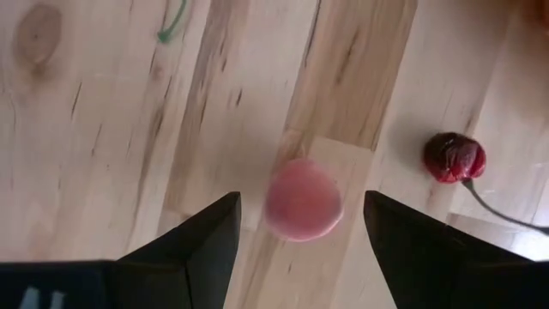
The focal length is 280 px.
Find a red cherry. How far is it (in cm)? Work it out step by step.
Pixel: (455, 154)
Edge pixels: (448, 132), (459, 180)
Span in the image = √((459 − 448)² + (180 − 132)²) = 49 px
Real span ≈ 2.2 cm
Distance from the camera = focal length × real span / span in the image = 280 × 2.2 / 49 = 12.6 cm
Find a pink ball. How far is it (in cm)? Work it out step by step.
Pixel: (304, 210)
Edge pixels: (274, 232), (329, 176)
Span in the image = √((329 − 274)² + (232 − 176)²) = 78 px
Real span ≈ 3.4 cm
Distance from the camera = focal length × real span / span in the image = 280 × 3.4 / 78 = 12.2 cm
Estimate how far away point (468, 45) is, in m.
0.130
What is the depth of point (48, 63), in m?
0.121
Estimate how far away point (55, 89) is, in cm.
12.3
